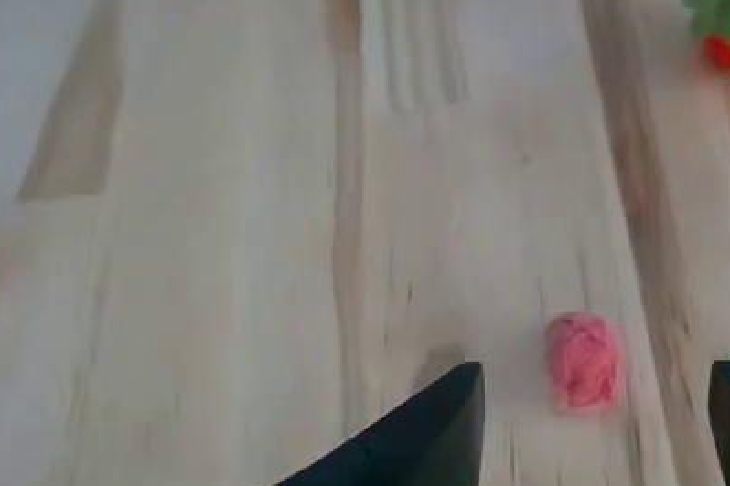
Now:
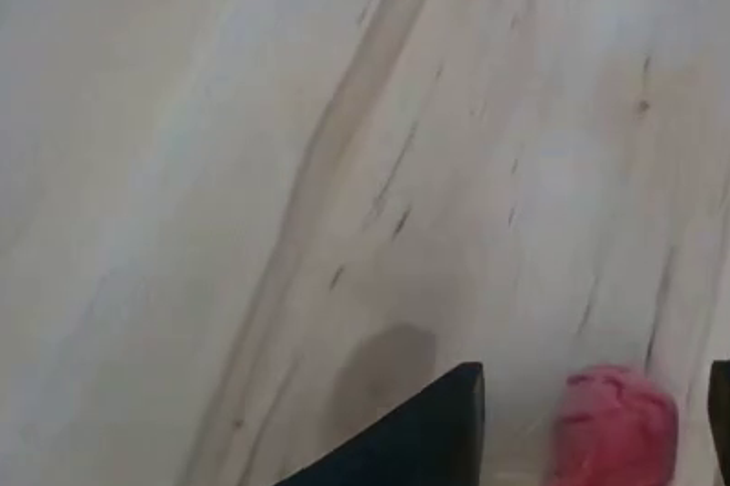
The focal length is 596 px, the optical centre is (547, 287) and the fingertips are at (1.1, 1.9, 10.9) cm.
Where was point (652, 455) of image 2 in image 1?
[603, 351]
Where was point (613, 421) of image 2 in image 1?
[573, 341]
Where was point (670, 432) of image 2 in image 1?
[609, 335]
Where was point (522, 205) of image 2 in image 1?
[476, 250]
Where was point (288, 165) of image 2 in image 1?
[325, 281]
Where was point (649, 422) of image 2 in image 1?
[594, 333]
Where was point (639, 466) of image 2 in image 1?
[597, 358]
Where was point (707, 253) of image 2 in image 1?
[598, 230]
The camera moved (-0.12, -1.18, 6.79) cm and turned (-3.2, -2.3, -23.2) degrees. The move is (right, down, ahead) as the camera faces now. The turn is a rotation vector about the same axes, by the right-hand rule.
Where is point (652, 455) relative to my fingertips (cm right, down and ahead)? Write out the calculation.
Same point in image 1: (603, 351)
Lens distortion: small
With the camera's turn undone = (603, 351) rotated by (3.2, 2.3, 23.2) degrees = (603, 340)
Disparity in y = 340 - 455 = -115 px
Pixels from centre = 340 - 287 = 53 px
Depth = (focal length · move down - pixels from centre · move ahead) / disparity = (596 · (-1.18) - 53 · 6.79) / (-115) = (-703.28 - 359.87) / (-115) = -1063.15 / (-115) = 9.2 cm
Right of the camera = (x - centre x) · depth / focal length = (652 - 547) · 9.2 / 596 = 1.6 cm
Down from the camera = (y - centre y) · depth / focal length = (455 - 287) · 9.2 / 596 = 2.6 cm
From the fingertips = (right, down, depth) - fingertips = (1.6, 2.6, 9.2) - (1.1, 1.9, 10.9) = (0.5, 0.7, -1.7) cm
Between the fingers? yes
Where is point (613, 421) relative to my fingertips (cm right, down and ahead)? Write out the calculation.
Same point in image 1: (573, 341)
Lens distortion: small
With the camera's turn undone = (573, 341) rotated by (3.2, 2.3, 23.2) degrees = (580, 319)
Disparity in y = 319 - 421 = -102 px
Pixels from centre = 319 - 287 = 32 px
Depth = (focal length · move down - pixels from centre · move ahead) / disparity = (596 · (-1.18) - 32 · 6.79) / (-102) = (-703.28 - 217.28) / (-102) = -920.56 / (-102) = 9.0 cm
Right of the camera = (x - centre x) · depth / focal length = (613 - 547) · 9.0 / 596 = 1.0 cm
Down from the camera = (y - centre y) · depth / focal length = (421 - 287) · 9.0 / 596 = 2.0 cm
From the fingertips = (right, down, depth) - fingertips = (1.0, 2.0, 9.0) - (1.1, 1.9, 10.9) = (-0.1, 0.1, -1.9) cm
Between the fingers? yes
